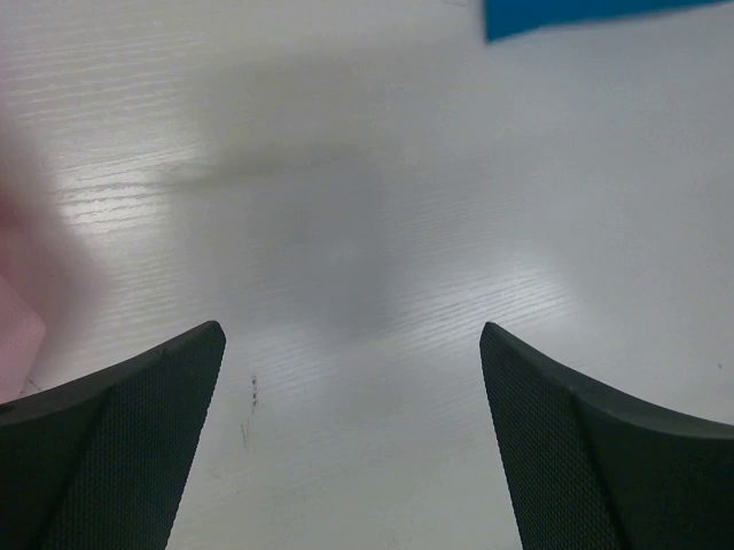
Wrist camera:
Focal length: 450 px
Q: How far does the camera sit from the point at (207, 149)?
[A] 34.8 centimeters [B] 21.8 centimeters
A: [B]
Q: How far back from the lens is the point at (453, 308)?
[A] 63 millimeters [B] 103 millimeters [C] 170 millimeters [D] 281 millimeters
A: [D]
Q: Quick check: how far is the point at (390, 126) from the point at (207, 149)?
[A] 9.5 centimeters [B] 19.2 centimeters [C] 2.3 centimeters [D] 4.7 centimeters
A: [A]
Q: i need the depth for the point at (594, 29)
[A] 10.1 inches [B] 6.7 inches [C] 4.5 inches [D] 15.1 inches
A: [A]
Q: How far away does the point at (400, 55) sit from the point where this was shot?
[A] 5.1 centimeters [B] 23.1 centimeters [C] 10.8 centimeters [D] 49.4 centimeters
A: [B]
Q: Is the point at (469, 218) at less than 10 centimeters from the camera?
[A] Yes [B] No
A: [B]
